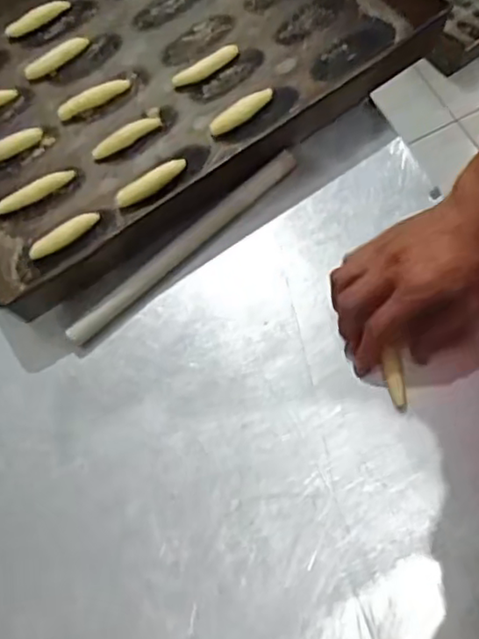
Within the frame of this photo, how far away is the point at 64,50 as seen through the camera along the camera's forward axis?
0.679m

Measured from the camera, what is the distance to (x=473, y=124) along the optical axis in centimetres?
163.0

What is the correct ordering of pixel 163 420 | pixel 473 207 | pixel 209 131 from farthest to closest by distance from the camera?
pixel 209 131 → pixel 163 420 → pixel 473 207

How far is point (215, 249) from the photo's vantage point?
61.2 centimetres

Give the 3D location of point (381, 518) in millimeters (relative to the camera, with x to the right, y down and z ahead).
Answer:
(117, 160, 532)

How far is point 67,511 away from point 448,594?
1.040ft

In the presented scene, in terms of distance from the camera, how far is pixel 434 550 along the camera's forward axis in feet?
1.718

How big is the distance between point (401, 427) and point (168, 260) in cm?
25.9

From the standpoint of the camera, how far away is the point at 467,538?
0.523 meters

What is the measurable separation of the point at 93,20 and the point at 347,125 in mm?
310

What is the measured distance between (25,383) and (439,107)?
4.424ft

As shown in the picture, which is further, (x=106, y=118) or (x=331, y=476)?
(x=106, y=118)

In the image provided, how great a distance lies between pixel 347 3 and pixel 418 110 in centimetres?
97.4

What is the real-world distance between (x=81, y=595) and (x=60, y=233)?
0.317 meters

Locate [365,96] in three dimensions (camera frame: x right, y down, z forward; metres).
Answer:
(0.131, -0.232, 0.646)

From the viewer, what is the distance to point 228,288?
23.80 inches

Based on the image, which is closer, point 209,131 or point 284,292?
point 284,292

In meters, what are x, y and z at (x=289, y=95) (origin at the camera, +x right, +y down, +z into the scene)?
(0.054, -0.236, 0.659)

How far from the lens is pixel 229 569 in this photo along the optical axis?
20.88 inches

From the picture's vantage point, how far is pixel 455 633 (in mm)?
506

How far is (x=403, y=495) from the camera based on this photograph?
535 millimetres

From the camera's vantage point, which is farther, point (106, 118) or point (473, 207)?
point (106, 118)

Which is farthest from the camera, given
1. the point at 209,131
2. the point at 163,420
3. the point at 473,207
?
the point at 209,131
